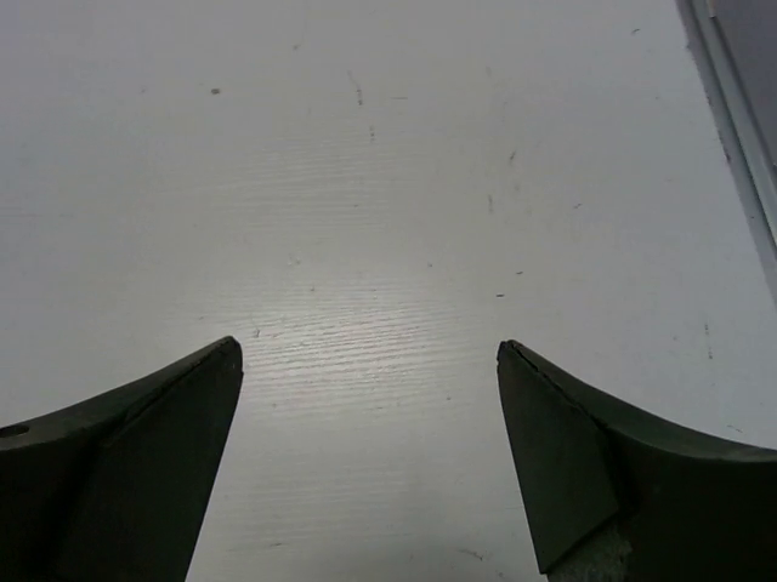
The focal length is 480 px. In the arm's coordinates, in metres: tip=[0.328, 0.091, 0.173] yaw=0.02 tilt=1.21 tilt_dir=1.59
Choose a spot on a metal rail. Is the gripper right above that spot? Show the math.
Metal rail: pixel (729, 109)
Spot straight below the gripper: (379, 403)
Gap right in the image ≈ 0.291 m
Gap up in the image ≈ 0.245 m
Image right, in the arm's axes = (cos(yaw), sin(yaw)) = (cos(0.02), sin(0.02)) = (1.000, 0.020)
Image up, in the arm's axes = (-sin(yaw), cos(yaw)) = (-0.020, 1.000)
Move = gap right · image right + gap up · image up = 0.291 · (1.000, 0.020) + 0.245 · (-0.020, 1.000) = (0.286, 0.251) m
New position = tip + move = (0.328, 0.091) + (0.286, 0.251) = (0.614, 0.342) m
Length of the move = √(0.286² + 0.251²) = 0.381 m
Lined up (within 0.02 m)? 0.381 ≥ 0.02, so no
